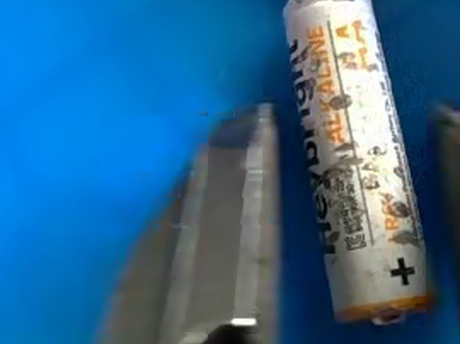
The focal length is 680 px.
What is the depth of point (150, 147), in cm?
10.8
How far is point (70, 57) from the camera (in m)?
0.114
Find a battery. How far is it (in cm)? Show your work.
Pixel: (362, 189)
Opposite edges: (309, 162), (403, 144)
Apparent span = sqrt((403 - 309)^2 + (162 - 144)^2) = 96 px
Real span ≈ 1.4 cm
Depth = focal length * real span / apparent span = 680 * 1.4 / 96 = 9.9 cm
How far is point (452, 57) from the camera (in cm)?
11.0
